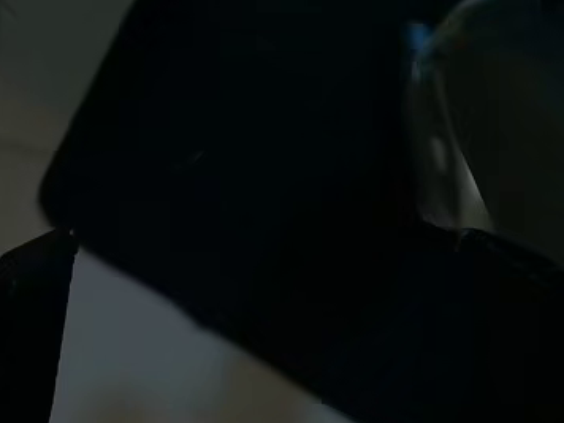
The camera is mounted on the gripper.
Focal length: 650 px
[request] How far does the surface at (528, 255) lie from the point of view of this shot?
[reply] Maybe 0.096 meters.
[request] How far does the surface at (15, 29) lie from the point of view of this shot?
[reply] Maybe 0.657 meters.
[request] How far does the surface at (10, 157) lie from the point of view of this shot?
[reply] Maybe 0.697 meters.
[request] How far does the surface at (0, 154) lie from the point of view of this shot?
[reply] Maybe 0.698 meters.
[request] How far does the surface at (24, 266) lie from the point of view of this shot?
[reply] Maybe 0.085 meters.
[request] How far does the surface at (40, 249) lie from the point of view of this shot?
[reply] Maybe 0.092 meters.
